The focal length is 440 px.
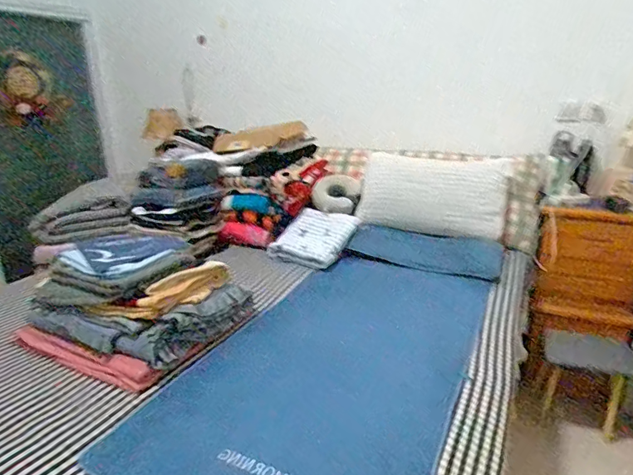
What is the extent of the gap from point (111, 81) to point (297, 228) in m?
1.05

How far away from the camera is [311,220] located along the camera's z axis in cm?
189.8

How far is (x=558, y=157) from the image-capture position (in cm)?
200.3

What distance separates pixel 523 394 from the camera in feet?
6.51

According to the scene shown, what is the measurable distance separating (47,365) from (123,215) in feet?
3.42

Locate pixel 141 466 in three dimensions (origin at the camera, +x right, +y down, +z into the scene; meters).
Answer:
(-0.345, 0.451, 0.856)

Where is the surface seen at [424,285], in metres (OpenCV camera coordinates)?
(0.406, 0.182, 1.640)

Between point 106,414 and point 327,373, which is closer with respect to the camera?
point 106,414

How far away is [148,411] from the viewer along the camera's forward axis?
0.99m

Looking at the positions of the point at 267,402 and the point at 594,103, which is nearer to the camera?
the point at 267,402

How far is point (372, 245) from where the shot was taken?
191.2 centimetres

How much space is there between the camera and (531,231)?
1.96 metres

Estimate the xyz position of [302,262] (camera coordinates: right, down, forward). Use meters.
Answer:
(-0.058, 0.099, 1.763)

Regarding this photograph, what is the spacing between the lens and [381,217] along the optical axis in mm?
2041

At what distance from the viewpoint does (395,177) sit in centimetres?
203.5

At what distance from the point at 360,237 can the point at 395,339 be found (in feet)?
2.20

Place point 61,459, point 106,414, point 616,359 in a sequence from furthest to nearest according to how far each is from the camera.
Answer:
1. point 616,359
2. point 106,414
3. point 61,459

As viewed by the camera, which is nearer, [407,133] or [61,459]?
[61,459]

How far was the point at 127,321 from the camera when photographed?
112.3cm

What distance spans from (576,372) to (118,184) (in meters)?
2.25

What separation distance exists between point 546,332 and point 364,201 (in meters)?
1.00

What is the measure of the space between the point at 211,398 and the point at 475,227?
4.689 ft

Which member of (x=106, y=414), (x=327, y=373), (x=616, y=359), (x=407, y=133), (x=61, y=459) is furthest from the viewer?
(x=407, y=133)
